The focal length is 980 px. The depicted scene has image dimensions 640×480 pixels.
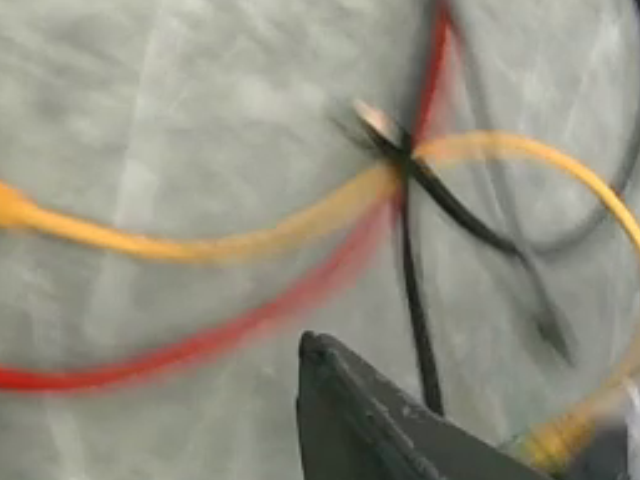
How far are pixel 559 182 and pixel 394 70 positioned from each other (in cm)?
14.5

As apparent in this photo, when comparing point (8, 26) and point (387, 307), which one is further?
point (387, 307)

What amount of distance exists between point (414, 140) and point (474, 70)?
61 mm

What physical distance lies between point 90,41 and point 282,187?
0.097m

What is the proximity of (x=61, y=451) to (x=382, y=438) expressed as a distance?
205mm

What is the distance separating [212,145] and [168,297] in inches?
2.12

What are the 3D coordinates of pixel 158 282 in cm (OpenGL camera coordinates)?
(-5.2, -1.4, -31.1)

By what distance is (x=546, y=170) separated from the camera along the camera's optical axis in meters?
0.504

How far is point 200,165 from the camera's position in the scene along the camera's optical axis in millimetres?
324

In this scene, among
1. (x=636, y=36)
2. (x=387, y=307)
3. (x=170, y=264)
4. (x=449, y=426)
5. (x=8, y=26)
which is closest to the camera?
(x=449, y=426)

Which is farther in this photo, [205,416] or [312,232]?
[312,232]

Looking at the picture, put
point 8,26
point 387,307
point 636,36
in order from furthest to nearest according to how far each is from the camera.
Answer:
1. point 636,36
2. point 387,307
3. point 8,26

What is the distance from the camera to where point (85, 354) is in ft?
0.951

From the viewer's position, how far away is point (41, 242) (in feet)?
0.904

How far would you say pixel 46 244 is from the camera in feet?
0.908

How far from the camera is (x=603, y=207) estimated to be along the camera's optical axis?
553 mm

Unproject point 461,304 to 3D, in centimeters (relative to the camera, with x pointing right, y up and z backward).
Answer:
(6.1, -2.9, -44.9)

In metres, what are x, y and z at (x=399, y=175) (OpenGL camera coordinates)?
(0.031, 0.026, -0.406)

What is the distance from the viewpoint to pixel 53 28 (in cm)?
27.6

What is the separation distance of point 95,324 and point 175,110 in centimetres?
7.5

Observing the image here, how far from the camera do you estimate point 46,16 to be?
0.274m

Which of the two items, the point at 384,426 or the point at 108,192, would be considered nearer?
the point at 384,426

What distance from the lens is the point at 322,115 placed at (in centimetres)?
37.1
